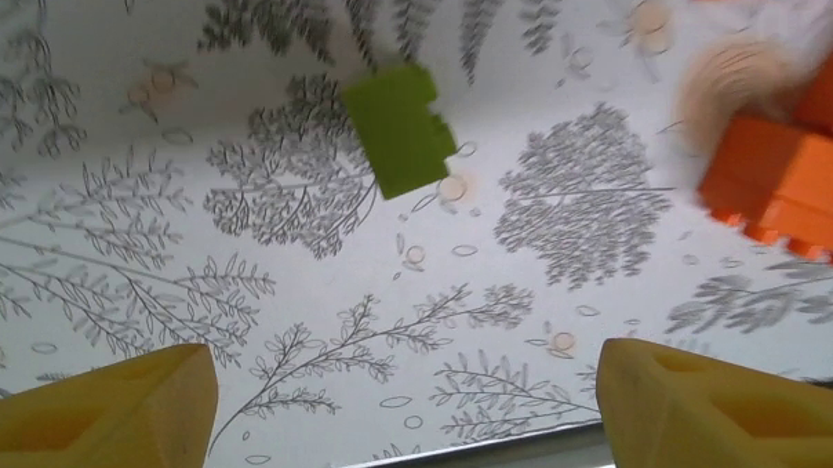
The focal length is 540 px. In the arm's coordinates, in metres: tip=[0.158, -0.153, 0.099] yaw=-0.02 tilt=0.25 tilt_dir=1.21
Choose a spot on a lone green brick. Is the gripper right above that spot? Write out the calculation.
Lone green brick: at (399, 129)
Where the gripper would land: (381, 216)
Offset right in the picture ≈ 0.003 m
Offset up in the picture ≈ 0.033 m
Picture right, in the arm's axes = (cos(yaw), sin(yaw)) = (cos(-0.02), sin(-0.02)) = (1.000, -0.020)
Picture up, in the arm's axes = (-sin(yaw), cos(yaw)) = (0.020, 1.000)
Move = offset right × picture right + offset up × picture up = 0.003 × (1.000, -0.020) + 0.033 × (0.020, 1.000) = (0.004, 0.033) m
Goal = tip + move = (0.158, -0.153) + (0.004, 0.033) = (0.162, -0.120) m
Distance to move = √(0.004² + 0.033²) = 0.033 m
Lined up (within 0.02 m)? 0.033 ≥ 0.02, so no
